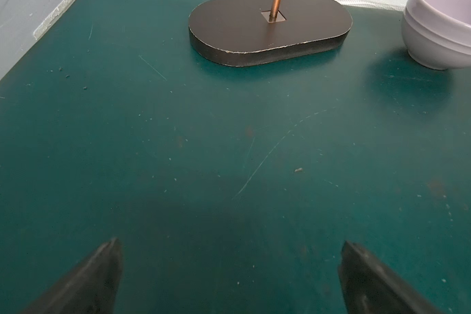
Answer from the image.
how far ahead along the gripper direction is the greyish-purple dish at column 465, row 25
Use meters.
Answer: The along-axis distance from the fingertips to the greyish-purple dish at column 465, row 25 works out to 0.172 meters.
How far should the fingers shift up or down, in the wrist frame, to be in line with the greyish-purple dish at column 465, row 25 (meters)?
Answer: The tool-frame vertical offset from the gripper line to the greyish-purple dish at column 465, row 25 comes out to 0.070 meters up.
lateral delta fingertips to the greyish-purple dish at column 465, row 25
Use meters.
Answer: To be in line with the greyish-purple dish at column 465, row 25, the fingertips should slide 0.222 meters right.
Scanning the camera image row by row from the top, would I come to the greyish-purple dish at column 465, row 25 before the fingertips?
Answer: Yes.
